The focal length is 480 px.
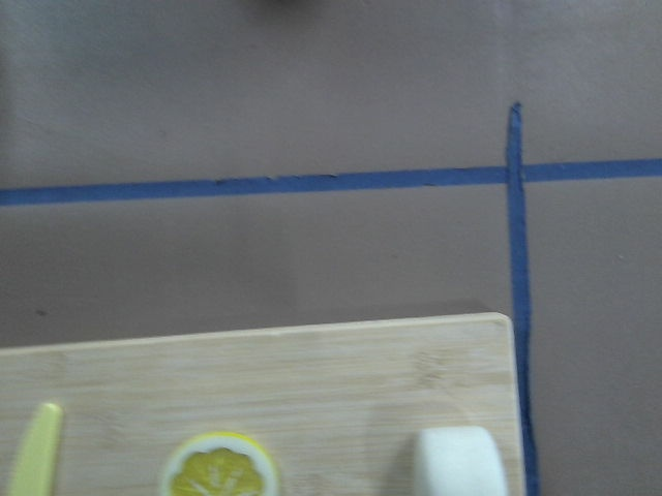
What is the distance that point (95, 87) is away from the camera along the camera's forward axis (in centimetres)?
28.1

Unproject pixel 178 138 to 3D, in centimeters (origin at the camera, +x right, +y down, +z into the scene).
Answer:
(-8.8, -6.4, 27.7)

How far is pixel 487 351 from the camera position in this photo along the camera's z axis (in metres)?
0.247

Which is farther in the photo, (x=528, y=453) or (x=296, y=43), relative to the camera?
(x=296, y=43)

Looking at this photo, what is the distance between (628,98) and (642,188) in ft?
0.169

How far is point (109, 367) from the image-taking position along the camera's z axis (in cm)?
25.3

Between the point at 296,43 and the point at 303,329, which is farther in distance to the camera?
the point at 296,43

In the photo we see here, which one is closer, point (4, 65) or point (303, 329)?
point (303, 329)

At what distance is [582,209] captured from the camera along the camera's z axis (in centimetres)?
26.6

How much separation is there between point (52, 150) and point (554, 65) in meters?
0.292

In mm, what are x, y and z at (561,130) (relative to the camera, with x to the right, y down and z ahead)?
(129, -67, 269)

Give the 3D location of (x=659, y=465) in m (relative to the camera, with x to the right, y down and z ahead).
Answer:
(0.174, 0.114, 0.253)

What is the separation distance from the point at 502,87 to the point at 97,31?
23.8 cm

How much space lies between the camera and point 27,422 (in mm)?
251

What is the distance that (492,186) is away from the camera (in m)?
0.269

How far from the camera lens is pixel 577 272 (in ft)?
0.865

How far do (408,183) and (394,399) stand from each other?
11.7cm

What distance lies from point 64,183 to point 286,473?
20.3cm

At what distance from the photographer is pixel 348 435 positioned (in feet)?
0.808

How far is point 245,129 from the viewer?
10.86 inches

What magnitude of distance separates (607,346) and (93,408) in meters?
0.275
